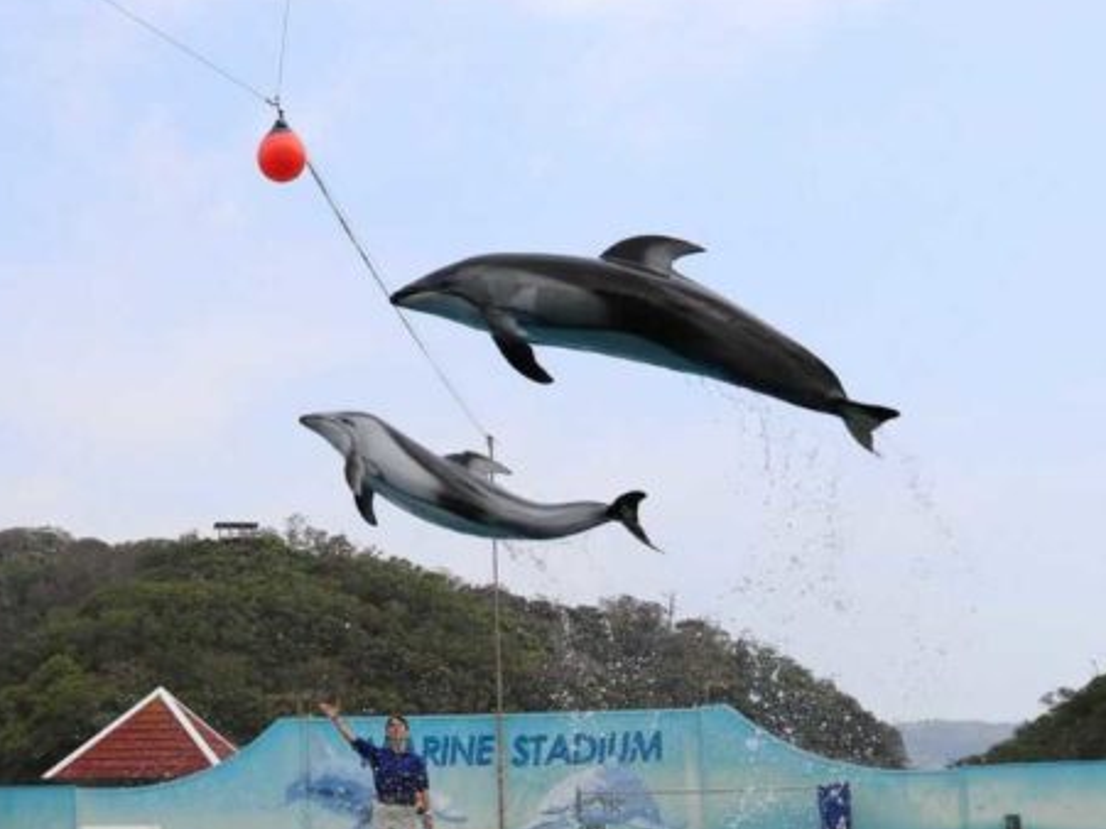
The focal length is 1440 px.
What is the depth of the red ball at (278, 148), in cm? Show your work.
Edges: (282, 120), (282, 184)
True size ≈ 23.2 cm
Size in the image = 184 − 120 = 64 px
Distance from the camera = focal length × true size ÷ size in the image = 1440 × 23.2 ÷ 64 = 522.0 cm
